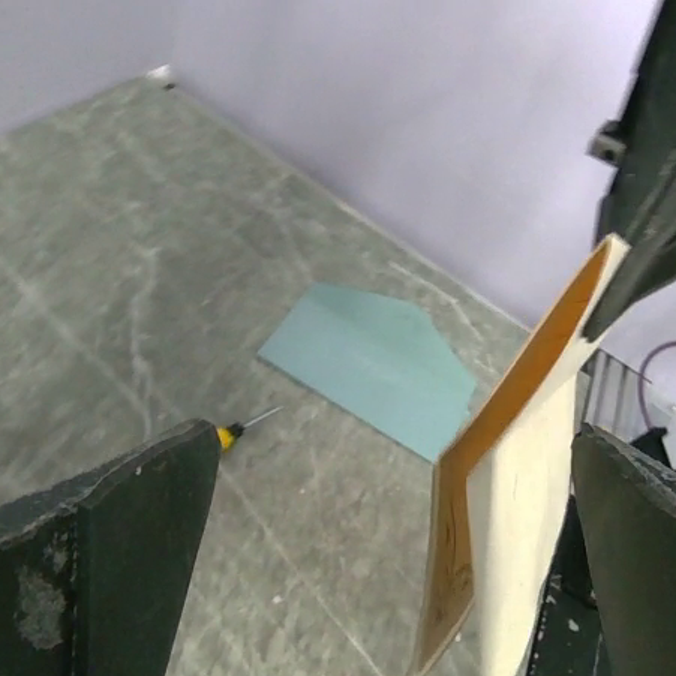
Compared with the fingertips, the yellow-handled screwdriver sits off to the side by 15.5 cm left.
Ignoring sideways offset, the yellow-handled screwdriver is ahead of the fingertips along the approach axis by 22.7 cm.
